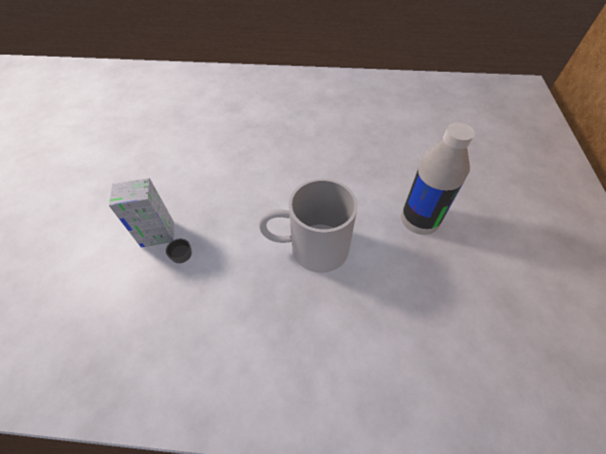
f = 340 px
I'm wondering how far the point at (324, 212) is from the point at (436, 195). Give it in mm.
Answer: About 149 mm.
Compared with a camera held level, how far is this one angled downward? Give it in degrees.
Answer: About 55°.
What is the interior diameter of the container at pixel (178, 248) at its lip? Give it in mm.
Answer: About 29 mm.
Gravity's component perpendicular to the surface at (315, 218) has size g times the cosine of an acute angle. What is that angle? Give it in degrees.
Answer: About 90°.
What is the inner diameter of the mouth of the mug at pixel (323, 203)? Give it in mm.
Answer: About 75 mm.
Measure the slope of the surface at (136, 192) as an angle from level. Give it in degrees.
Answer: About 0°.
